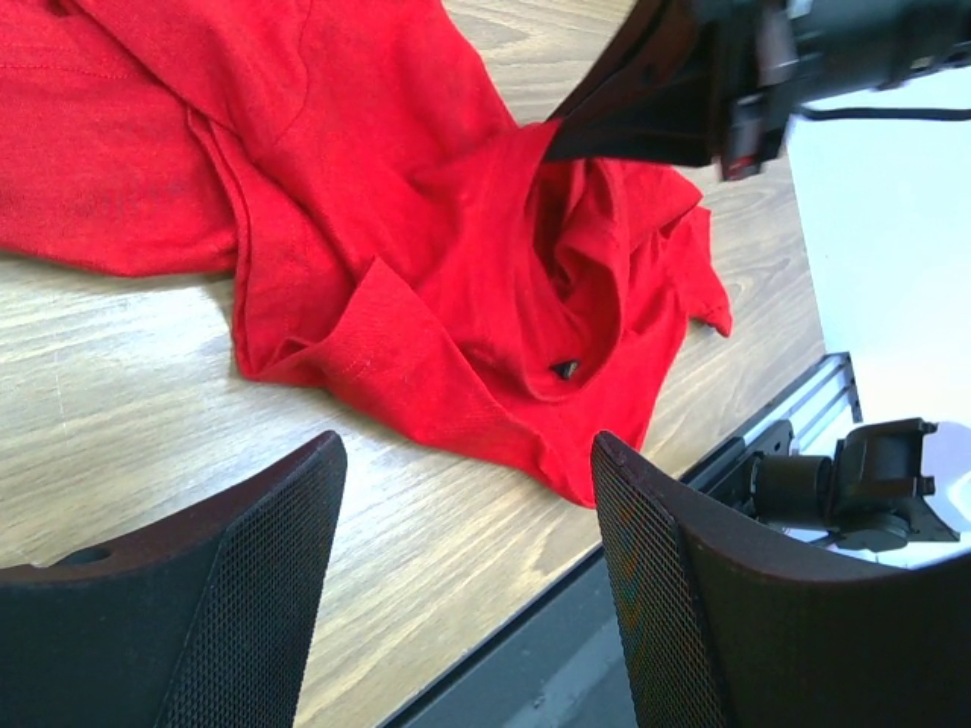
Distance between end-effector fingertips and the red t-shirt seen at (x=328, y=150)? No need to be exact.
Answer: Distance is 145 mm.
